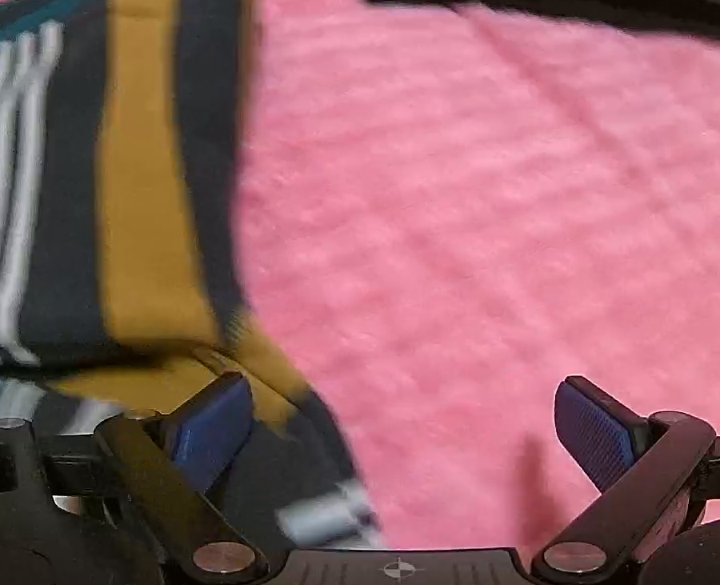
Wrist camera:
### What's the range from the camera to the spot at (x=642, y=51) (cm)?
25.2 cm

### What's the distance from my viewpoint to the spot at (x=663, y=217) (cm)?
20.4 cm

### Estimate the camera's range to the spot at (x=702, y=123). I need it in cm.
23.1 cm

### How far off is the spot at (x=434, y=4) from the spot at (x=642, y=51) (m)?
0.109 m

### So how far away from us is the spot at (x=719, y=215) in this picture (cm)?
20.6 cm

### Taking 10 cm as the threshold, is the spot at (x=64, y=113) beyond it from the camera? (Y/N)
Y

